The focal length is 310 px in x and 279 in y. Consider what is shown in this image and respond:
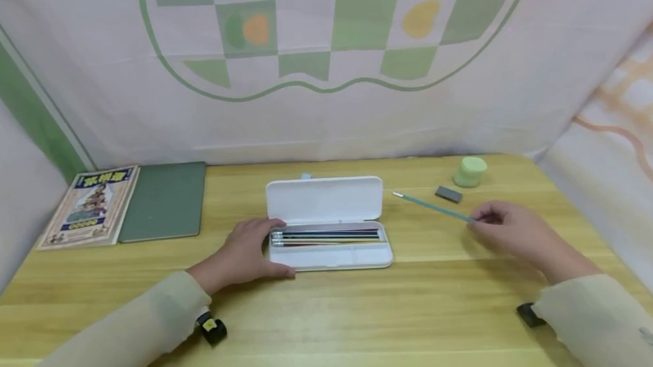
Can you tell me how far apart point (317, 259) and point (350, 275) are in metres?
0.059

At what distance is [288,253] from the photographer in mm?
530

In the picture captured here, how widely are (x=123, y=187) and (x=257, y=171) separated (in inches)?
11.07

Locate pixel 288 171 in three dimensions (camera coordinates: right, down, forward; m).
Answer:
(-0.083, -0.028, 0.679)

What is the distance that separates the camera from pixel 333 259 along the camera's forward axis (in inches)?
20.93

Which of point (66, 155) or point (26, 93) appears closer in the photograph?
point (26, 93)

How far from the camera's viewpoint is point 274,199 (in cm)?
54.4

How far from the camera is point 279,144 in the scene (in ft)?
2.107

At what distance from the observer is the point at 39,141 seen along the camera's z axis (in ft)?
1.695

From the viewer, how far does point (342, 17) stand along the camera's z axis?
450mm

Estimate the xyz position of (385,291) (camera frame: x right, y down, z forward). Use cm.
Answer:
(8.8, 18.5, 50.9)

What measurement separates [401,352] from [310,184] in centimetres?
29.7

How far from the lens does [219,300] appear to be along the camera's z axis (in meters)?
0.475

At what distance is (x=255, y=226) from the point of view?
51.6 cm

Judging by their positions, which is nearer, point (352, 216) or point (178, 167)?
point (352, 216)

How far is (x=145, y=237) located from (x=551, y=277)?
0.614 m

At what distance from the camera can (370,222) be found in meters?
0.585

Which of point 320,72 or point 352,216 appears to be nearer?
point 320,72

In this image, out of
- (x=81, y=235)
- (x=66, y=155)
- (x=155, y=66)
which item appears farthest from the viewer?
(x=66, y=155)

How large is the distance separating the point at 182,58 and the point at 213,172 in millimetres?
287

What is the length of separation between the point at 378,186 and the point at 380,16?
29.4 cm

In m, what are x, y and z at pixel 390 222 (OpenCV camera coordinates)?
(0.116, 0.079, 0.607)

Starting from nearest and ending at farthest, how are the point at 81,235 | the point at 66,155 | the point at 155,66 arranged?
the point at 155,66 < the point at 81,235 < the point at 66,155
